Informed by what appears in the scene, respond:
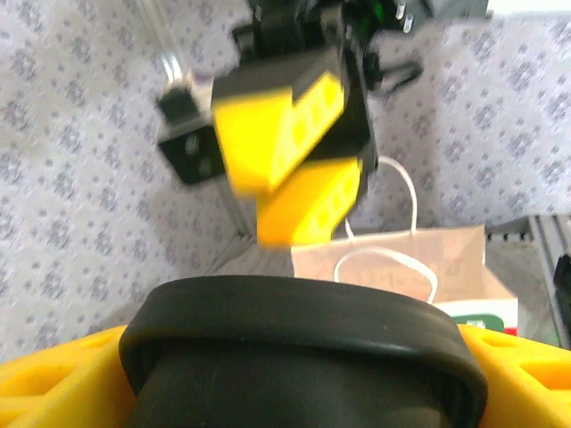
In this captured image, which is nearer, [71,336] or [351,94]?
[351,94]

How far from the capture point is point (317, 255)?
1.329 feet

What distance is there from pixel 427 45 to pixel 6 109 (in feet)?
2.34

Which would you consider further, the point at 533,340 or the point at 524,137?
the point at 524,137

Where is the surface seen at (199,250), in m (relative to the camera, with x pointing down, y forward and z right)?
(0.093, 0.918, -0.237)

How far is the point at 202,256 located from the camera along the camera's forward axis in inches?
36.50

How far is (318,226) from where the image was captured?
0.16 meters

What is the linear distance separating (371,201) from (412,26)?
0.66 m

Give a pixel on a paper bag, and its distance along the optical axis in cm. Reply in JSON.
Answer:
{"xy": [401, 259], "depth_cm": 35.3}

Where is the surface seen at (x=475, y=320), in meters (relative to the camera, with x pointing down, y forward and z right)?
(0.088, 0.287, 0.154)

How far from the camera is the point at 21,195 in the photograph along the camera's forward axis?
55.6cm

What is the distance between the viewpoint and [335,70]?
14.5 centimetres

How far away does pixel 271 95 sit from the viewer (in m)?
0.13

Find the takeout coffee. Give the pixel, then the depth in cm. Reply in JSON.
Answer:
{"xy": [303, 325], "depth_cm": 5.7}

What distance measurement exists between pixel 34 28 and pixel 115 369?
0.73 m

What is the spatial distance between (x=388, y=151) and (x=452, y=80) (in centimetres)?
18.8

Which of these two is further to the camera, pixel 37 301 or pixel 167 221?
pixel 167 221

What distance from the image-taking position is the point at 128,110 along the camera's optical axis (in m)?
0.74

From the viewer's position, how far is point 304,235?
15.3cm
